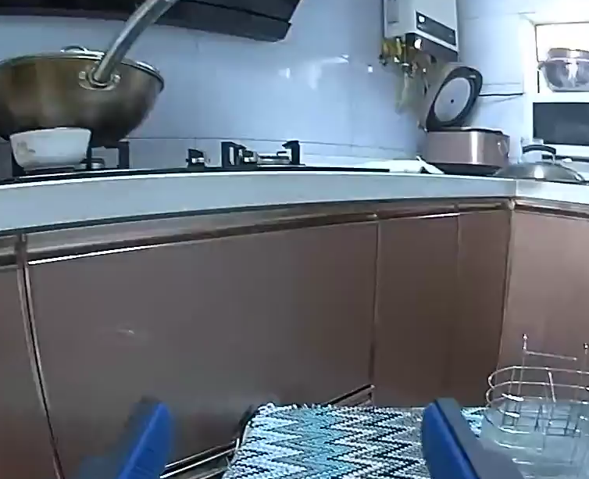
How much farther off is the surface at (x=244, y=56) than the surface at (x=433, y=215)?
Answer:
Roughly 0.34m.
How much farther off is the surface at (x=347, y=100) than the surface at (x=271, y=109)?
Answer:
Roughly 0.20m.
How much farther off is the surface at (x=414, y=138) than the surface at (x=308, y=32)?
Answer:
Roughly 0.40m.
